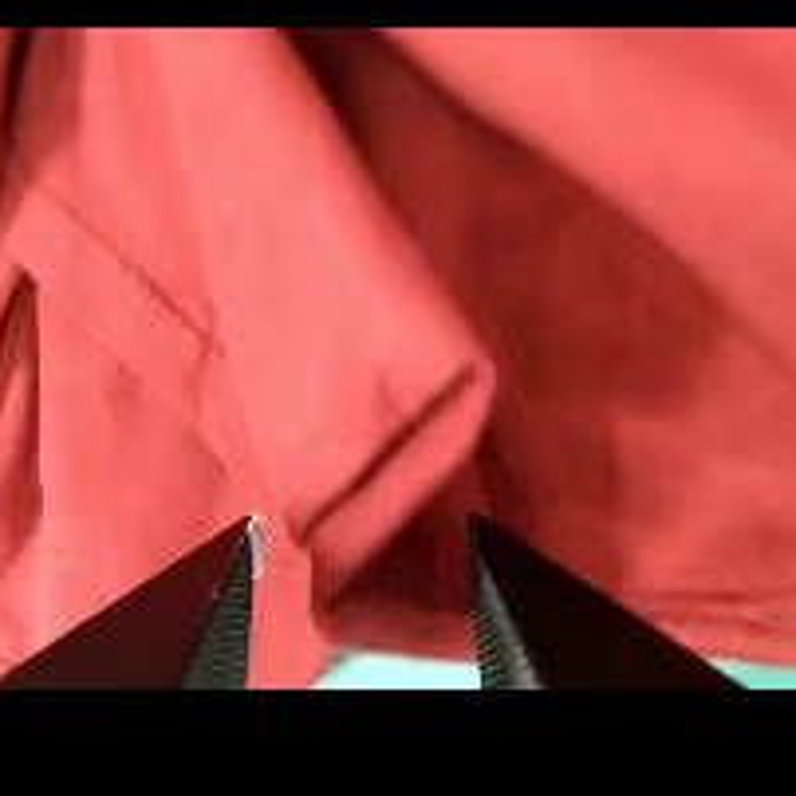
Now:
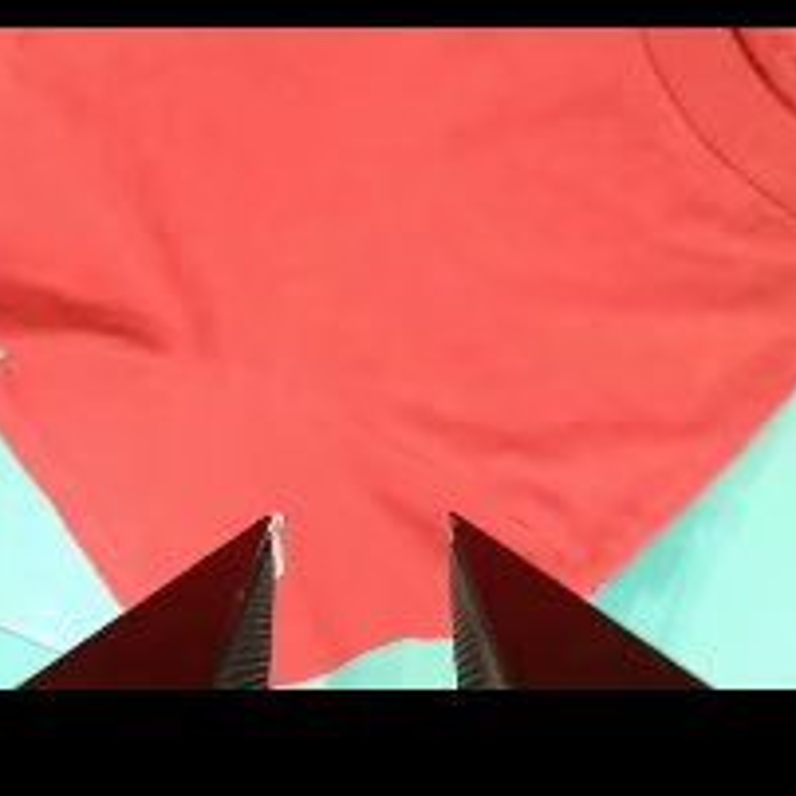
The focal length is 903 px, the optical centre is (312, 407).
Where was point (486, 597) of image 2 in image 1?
on the gripper
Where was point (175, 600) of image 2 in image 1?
on the gripper
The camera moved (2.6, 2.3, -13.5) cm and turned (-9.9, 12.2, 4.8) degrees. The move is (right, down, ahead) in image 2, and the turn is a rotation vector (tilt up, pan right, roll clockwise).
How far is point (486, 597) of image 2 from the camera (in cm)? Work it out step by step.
Match in image 1: it moves with the camera, so can't triangulate
Depth ≈ 12.9 cm
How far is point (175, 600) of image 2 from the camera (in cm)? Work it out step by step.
Match in image 1: it moves with the camera, so can't triangulate
Depth ≈ 12.8 cm
